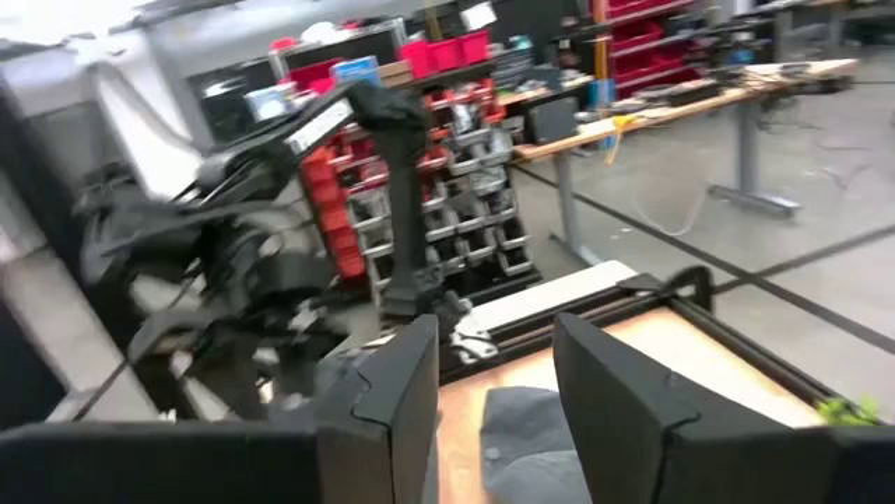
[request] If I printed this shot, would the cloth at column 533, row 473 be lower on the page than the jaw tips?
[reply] Yes
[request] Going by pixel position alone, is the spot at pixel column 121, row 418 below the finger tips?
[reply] Yes
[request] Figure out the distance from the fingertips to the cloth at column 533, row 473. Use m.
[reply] About 0.40 metres
